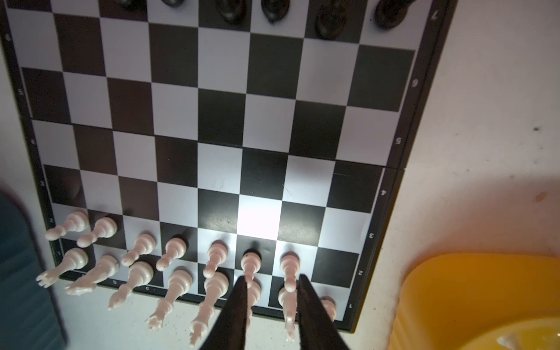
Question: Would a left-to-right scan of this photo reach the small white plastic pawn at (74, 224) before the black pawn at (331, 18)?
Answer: yes

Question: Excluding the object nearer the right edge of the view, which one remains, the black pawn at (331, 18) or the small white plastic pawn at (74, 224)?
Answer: the small white plastic pawn

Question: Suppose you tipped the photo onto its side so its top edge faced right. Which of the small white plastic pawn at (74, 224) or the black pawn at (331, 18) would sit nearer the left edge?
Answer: the small white plastic pawn

